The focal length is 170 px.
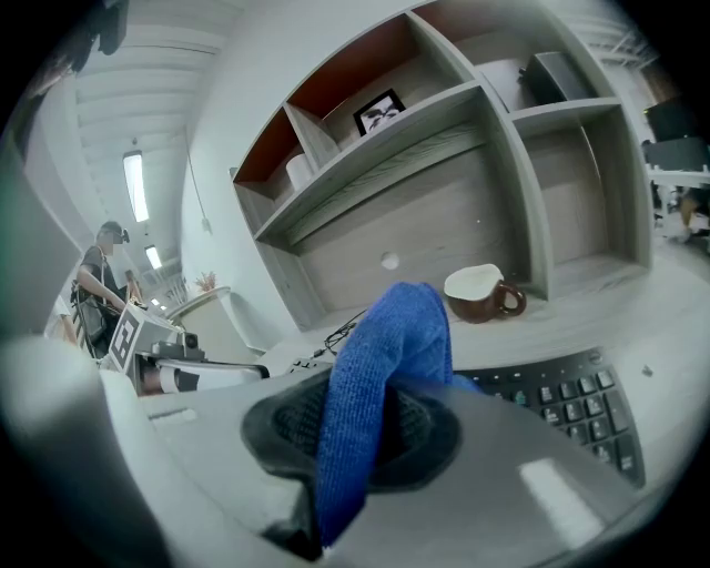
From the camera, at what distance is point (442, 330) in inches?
3.98

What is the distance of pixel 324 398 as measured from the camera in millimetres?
78

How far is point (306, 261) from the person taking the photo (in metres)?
0.578

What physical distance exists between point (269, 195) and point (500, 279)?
695 mm

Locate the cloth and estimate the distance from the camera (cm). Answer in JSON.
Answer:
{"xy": [388, 350], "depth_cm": 8.1}

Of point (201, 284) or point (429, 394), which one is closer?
point (429, 394)

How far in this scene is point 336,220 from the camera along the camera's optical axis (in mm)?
463

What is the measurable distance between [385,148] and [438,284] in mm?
326

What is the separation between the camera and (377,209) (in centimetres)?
39.7

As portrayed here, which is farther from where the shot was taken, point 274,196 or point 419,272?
point 274,196

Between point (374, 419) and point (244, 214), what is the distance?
0.588 meters

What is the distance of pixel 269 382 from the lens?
7.3 cm

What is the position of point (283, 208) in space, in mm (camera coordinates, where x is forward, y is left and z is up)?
(359, 172, 175)

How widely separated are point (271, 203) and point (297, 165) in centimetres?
26.3

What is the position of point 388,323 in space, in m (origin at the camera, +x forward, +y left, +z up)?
(0.087, -0.018, -0.022)

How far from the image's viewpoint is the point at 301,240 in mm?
552

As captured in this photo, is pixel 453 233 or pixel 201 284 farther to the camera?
pixel 201 284

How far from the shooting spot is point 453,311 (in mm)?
265

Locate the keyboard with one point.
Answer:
(566,405)
